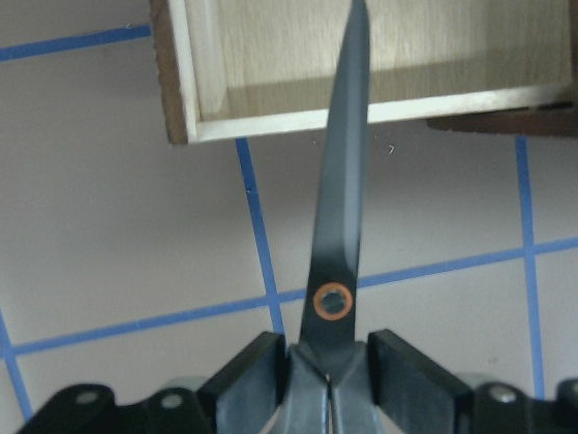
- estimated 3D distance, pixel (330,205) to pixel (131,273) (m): 0.31
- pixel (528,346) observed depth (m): 0.45
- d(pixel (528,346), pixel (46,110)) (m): 0.47
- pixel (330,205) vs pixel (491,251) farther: pixel (491,251)
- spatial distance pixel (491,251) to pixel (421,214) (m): 0.07
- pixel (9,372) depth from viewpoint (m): 0.41
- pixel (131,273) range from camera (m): 0.40
